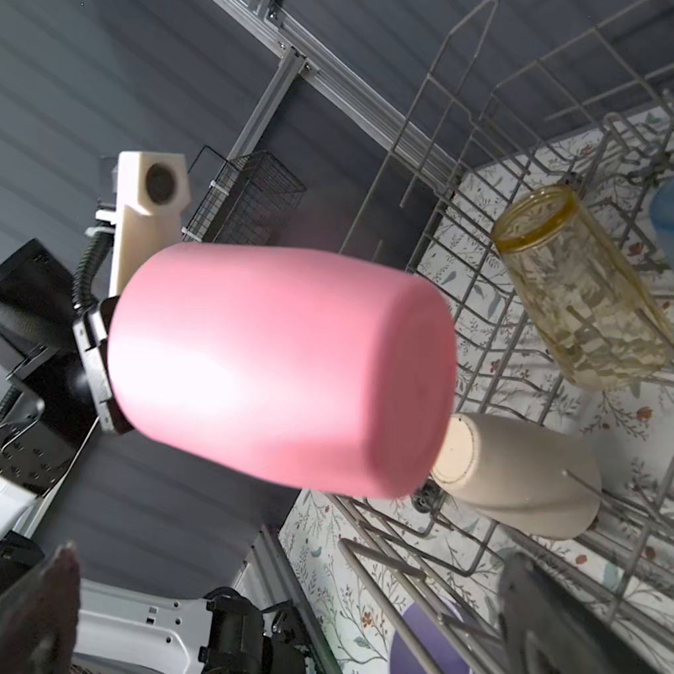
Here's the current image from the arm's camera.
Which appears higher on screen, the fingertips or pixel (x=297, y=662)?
the fingertips

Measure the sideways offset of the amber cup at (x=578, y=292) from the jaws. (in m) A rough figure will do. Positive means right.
0.20

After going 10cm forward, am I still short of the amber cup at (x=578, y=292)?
yep

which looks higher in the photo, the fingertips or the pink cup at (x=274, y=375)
the pink cup at (x=274, y=375)

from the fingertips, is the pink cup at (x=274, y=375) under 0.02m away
nope

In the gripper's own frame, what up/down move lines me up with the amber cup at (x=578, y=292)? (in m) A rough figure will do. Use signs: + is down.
0.03

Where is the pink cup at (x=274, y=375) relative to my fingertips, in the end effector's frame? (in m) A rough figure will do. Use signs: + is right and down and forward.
[-0.01, -0.02, 0.04]

